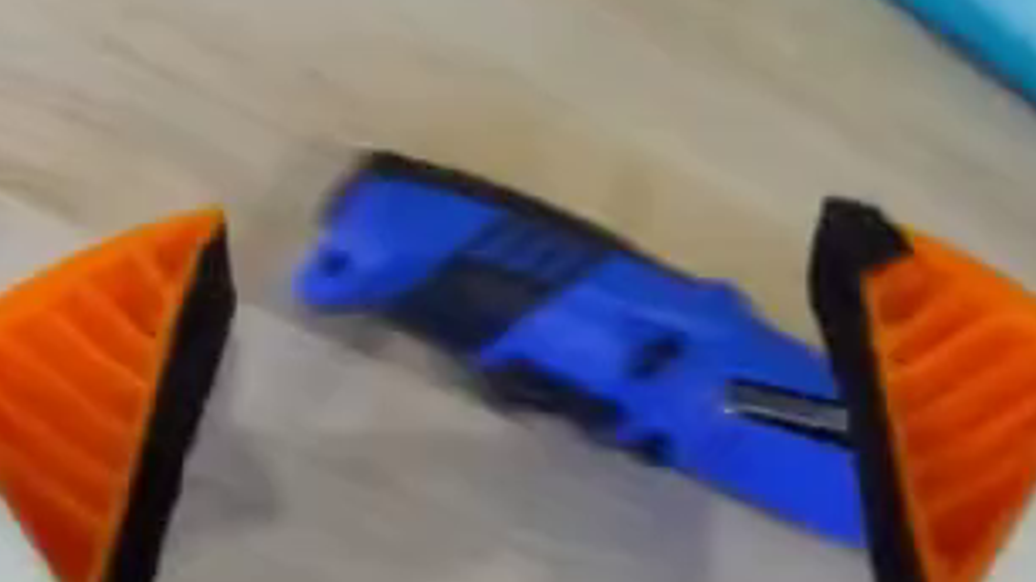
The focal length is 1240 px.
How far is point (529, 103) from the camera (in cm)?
36.2
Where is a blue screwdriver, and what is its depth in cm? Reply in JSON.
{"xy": [563, 336], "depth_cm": 30.7}
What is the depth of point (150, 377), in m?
0.17
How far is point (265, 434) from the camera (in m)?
0.31
